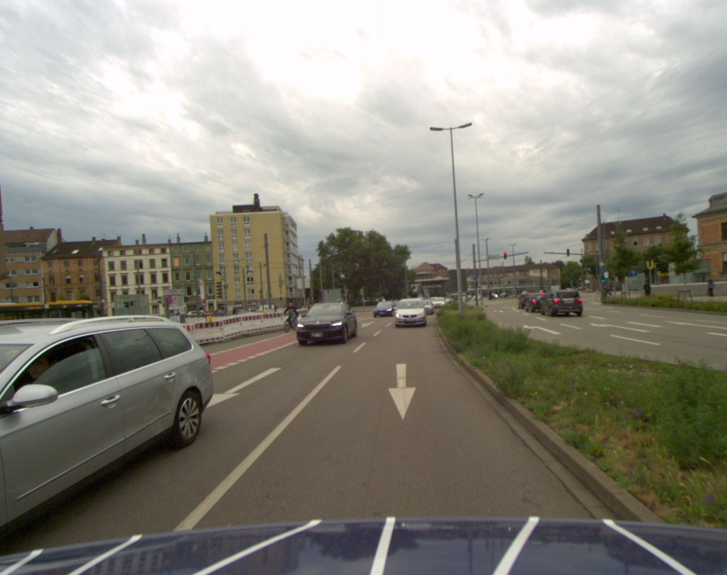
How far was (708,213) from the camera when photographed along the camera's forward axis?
2217 inches

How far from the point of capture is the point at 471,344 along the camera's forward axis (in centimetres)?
1176

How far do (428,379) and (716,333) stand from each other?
12.3 metres

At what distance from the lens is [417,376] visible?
9868mm

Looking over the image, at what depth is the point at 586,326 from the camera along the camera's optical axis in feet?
62.3

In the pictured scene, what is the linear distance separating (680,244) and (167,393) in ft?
102

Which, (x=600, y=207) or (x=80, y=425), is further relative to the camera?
(x=600, y=207)

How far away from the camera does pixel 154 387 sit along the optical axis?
4.37m

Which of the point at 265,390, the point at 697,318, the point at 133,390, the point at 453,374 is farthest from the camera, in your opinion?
the point at 697,318

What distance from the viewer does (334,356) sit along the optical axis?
13400mm

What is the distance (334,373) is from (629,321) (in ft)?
60.1

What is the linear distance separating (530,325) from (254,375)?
609 inches

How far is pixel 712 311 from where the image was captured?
73.8ft

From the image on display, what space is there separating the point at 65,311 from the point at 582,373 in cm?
4187

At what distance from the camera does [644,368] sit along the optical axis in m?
7.46

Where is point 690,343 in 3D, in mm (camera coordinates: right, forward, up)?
(9750, 11856, -1676)

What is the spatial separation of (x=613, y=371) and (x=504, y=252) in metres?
40.8

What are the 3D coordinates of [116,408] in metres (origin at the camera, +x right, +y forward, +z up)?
(-2.11, 3.76, -1.05)

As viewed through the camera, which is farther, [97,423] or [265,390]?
[265,390]

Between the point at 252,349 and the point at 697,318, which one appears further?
the point at 697,318

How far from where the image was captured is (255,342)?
801 inches

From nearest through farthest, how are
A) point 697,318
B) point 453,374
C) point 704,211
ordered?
point 453,374, point 697,318, point 704,211

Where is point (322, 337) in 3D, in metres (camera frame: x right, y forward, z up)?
(-1.48, 15.83, -1.89)
